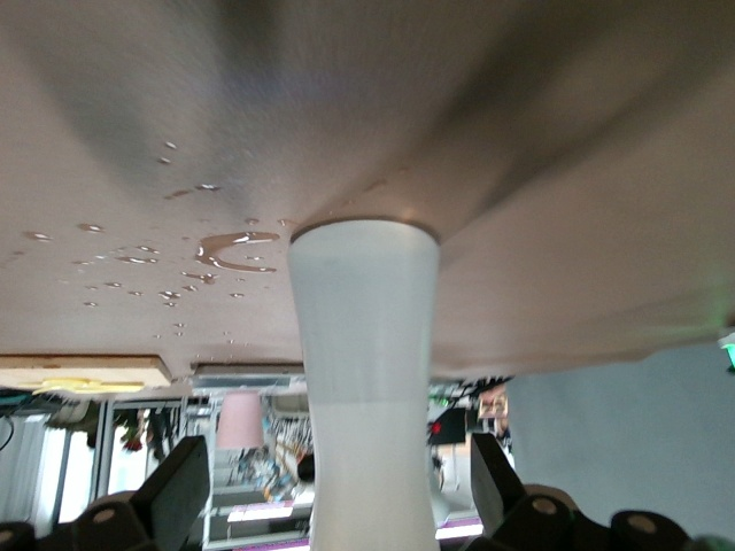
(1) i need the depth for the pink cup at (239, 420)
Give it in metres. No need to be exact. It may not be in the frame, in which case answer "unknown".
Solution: That's 0.69 metres.
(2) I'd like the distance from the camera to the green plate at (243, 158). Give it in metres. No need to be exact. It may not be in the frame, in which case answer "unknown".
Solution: unknown
